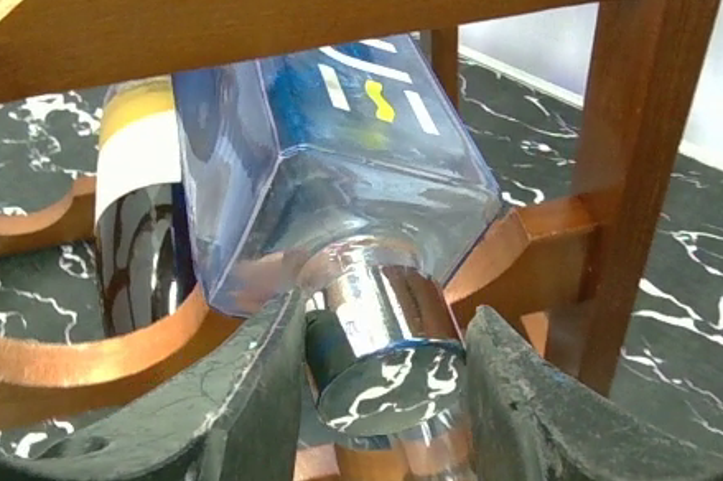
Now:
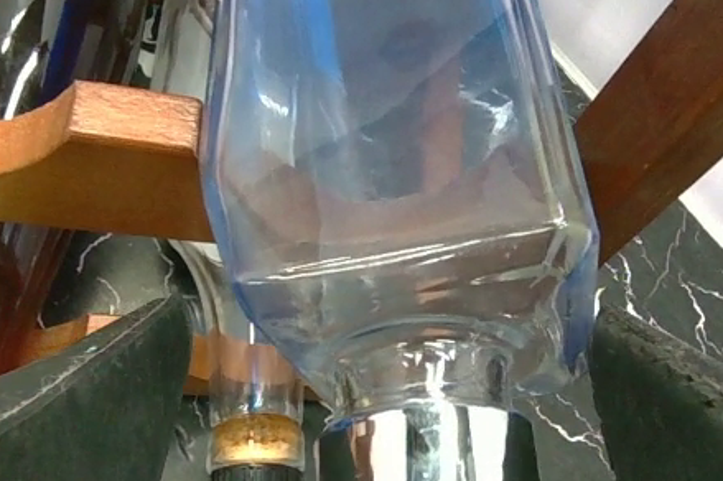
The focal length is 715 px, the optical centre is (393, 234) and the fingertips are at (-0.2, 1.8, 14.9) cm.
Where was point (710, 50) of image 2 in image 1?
[623, 79]
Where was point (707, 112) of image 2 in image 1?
[644, 121]
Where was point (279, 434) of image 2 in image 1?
out of view
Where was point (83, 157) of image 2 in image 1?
[221, 321]
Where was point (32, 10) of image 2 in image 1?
[163, 246]
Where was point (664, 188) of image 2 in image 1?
[651, 189]
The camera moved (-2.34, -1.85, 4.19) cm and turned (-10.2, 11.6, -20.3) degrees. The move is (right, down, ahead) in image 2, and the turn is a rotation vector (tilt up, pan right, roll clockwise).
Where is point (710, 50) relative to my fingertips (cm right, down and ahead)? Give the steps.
Match in image 1: (623, 79)
Lens distortion: small
With the camera's turn undone = (623, 79) rotated by (10.2, -11.6, 20.3) degrees = (541, 19)
Shift in x = 541 − 710 = -169 px
Pixels from centre = 541 − 393 = 148 px
Depth = (focal length × move right − pixels from centre × move ahead) / shift = (715 × (-2.34) − 148 × 4.19) / (-169) = (-1673.1 − 620.12) / (-169) = -2293.22 / (-169) = 13.6 cm
Right of the camera = (x − centre x) × depth / focal length = (710 − 393) × 13.6 / 715 = 6.0 cm
Down from the camera = (y − centre y) × depth / focal length = (50 − 234) × 13.6 / 715 = -3.5 cm
From the fingertips = (right, down, depth) − fingertips = (6.0, -3.5, 13.6) − (-0.2, 1.8, 14.9) = (6.2, -5.3, -1.3) cm
Between the fingers? no
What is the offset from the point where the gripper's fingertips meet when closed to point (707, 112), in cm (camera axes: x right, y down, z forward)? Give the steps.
Match in image 1: (644, 121)
Lens distortion: small
With the camera's turn undone = (644, 121) rotated by (10.2, -11.6, 20.3) degrees = (543, 67)
Shift in x = 543 − 707 = -164 px
Pixels from centre = 543 − 393 = 150 px
Depth = (focal length × move right − pixels from centre × move ahead) / shift = (715 × (-2.34) − 150 × 4.19) / (-164) = (-1673.1 − 628.5) / (-164) = -2301.6 / (-164) = 14.0 cm
Right of the camera = (x − centre x) × depth / focal length = (707 − 393) × 14.0 / 715 = 6.1 cm
Down from the camera = (y − centre y) × depth / focal length = (112 − 234) × 14.0 / 715 = -2.4 cm
From the fingertips = (right, down, depth) − fingertips = (6.1, -2.4, 14.0) − (-0.2, 1.8, 14.9) = (6.3, -4.2, -0.9) cm
Between the fingers? no
